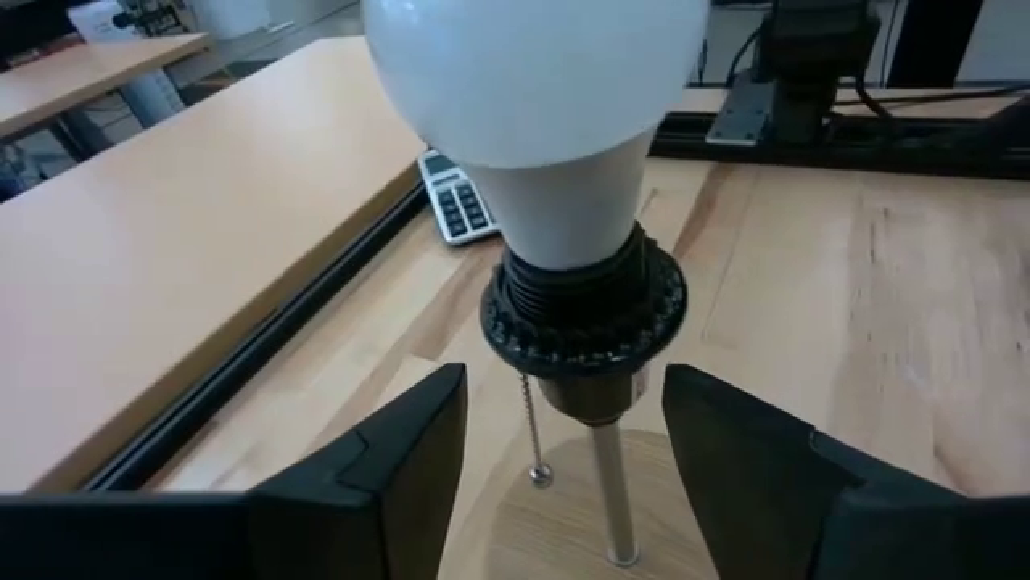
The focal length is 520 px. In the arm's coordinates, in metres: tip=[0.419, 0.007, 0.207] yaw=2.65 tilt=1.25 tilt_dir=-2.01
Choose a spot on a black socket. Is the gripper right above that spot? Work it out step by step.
Black socket: pixel (581, 298)
Where the gripper would land: below the picture
Offset right in the picture: about 0.006 m
Offset up in the picture: about 0.014 m
Picture right, in the arm's axes = (cos(yaw), sin(yaw)) = (cos(2.65), sin(2.65)) = (-0.882, 0.472)
Picture up, in the arm's axes = (-sin(yaw), cos(yaw)) = (-0.472, -0.882)
Move = offset right * picture right + offset up * picture up = 0.006 * (-0.882, 0.472) + 0.014 * (-0.472, -0.882) = (-0.012, -0.010) m
Goal = tip + move = (0.419, 0.007) + (-0.012, -0.010) = (0.407, -0.003) m
Distance to move = sqrt((-0.012)^2 + (-0.010)^2) = 0.016 m
Lined up (within 0.02 m)? 0.016 < 0.02, so yes
